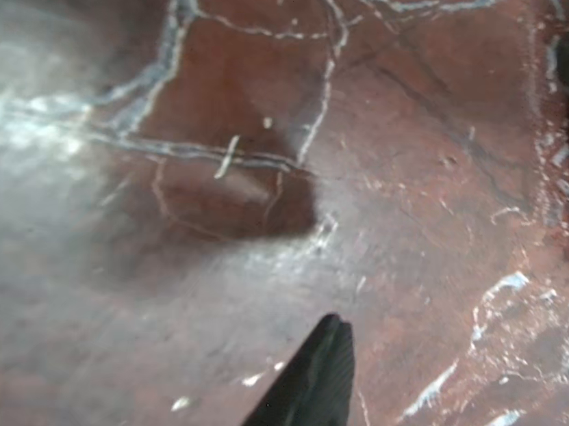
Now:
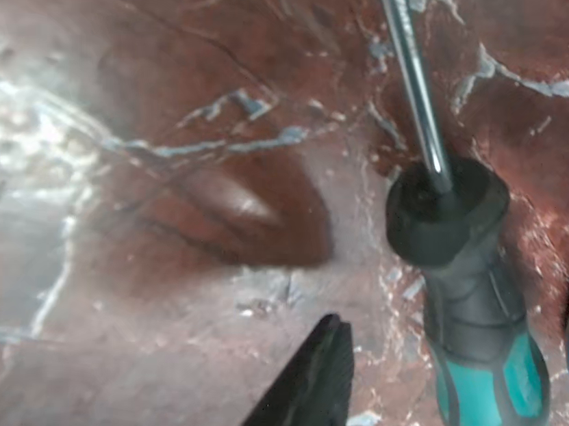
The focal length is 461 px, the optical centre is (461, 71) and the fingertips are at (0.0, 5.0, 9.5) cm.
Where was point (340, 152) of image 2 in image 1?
[516, 19]
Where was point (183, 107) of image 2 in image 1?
out of view
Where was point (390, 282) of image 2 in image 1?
[543, 147]
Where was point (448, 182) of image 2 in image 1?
out of view
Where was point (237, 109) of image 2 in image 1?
out of view
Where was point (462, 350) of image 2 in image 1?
out of view
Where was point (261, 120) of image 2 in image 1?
out of view
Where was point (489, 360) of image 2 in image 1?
out of view
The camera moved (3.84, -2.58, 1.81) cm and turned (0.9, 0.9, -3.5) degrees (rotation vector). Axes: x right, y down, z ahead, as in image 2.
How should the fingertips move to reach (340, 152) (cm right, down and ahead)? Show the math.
In image 1: (516, 19)
Lens distortion: small
Without the rotation = (516, 19) rotated by (-0.9, -0.9, 3.5) degrees = (511, 30)
Disparity in x = 511 − 340 = 171 px
Pixels from centre = 511 − 461 = 50 px
Depth = (focal length × move right − pixels from centre × move ahead) / disparity = (461 × 3.84 − 50 × 1.81) / 171 = (1770.24 − 90.5) / 171 = 1679.74 / 171 = 9.8 cm
Right of the camera = (x − centre x) × depth / focal length = (340 − 461) × 9.8 / 461 = -2.6 cm
Down from the camera = (y − centre y) × depth / focal length = (152 − 71) × 9.8 / 461 = 1.7 cm
From the fingertips = (right, down, depth) − fingertips = (-2.6, 1.7, 9.8) − (0.0, 5.0, 9.5) = (-2.6, -3.3, 0.3) cm
Between the fingers? no
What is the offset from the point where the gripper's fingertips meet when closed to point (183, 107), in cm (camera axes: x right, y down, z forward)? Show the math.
In image 1: out of view, so can't triangulate
Estimated depth ≈ 8.1 cm
Right of the camera = (x − centre x) × depth / focal length = (183 − 461) × 8.1 / 461 = -4.9 cm
Down from the camera = (y − centre y) × depth / focal length = (107 − 71) × 8.1 / 461 = 0.6 cm
From the fingertips = (right, down, depth) − fingertips = (-4.9, 0.6, 8.1) − (0.0, 5.0, 9.5) = (-4.9, -4.4, -1.4) cm
Between the fingers? no
